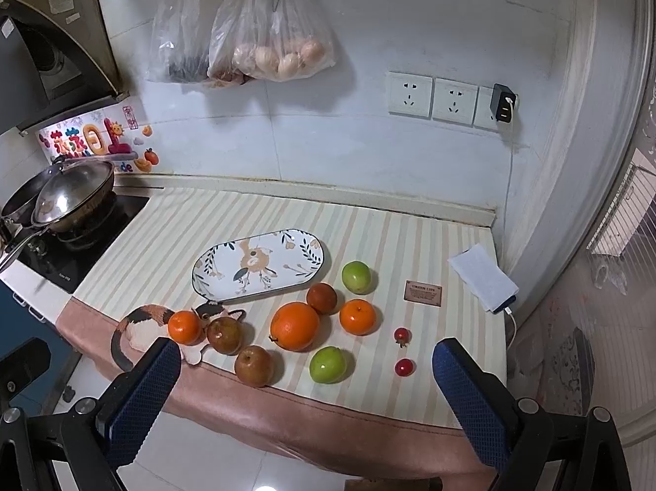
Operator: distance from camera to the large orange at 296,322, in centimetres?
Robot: 47.9 centimetres.
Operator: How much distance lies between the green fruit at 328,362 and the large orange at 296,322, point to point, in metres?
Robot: 0.083 metres.
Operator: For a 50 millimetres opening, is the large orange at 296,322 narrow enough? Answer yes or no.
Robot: No.
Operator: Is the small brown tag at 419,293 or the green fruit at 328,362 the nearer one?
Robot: The green fruit.
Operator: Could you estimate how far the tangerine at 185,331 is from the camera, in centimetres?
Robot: 51.2 centimetres.
